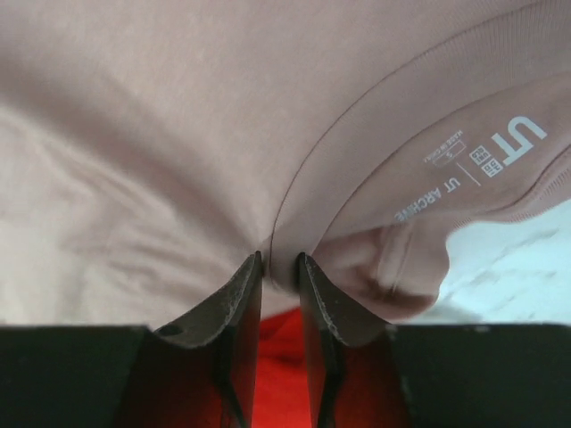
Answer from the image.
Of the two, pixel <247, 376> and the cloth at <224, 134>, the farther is the cloth at <224, 134>.
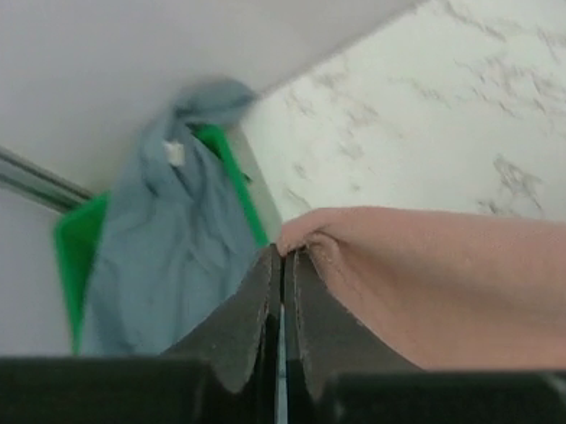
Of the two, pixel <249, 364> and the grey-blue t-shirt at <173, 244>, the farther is the grey-blue t-shirt at <173, 244>.
